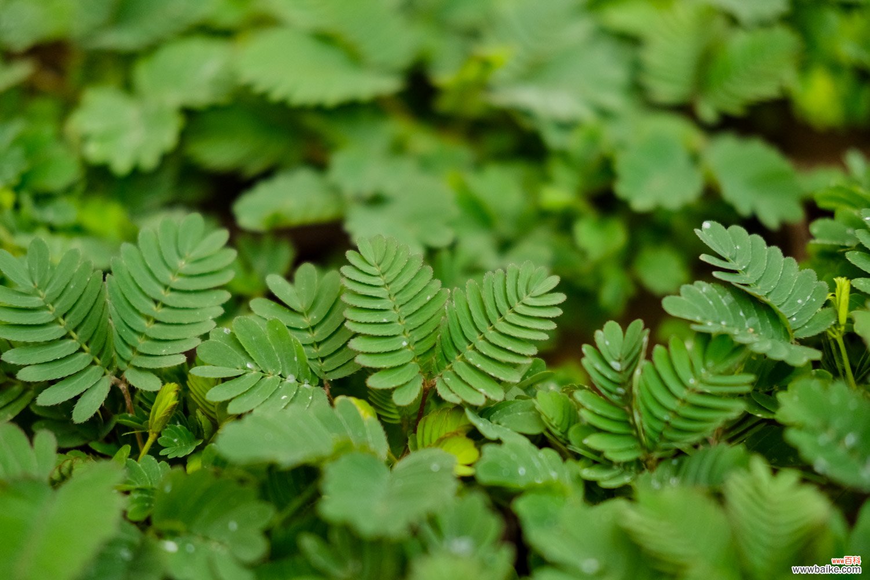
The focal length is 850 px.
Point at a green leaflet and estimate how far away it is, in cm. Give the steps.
Position in the image: (167, 294)
Opposite edges: (129, 381), (200, 216)
Size in the image = √((200 - 129)² + (381 - 216)²) = 180 px
True size ≈ 3.5 cm
Distance = focal length · true size / size in the image = 850 · 3.5 / 180 = 16.5 cm
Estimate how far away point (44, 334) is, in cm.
15.6
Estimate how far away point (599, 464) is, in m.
0.15
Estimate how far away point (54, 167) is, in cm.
21.0
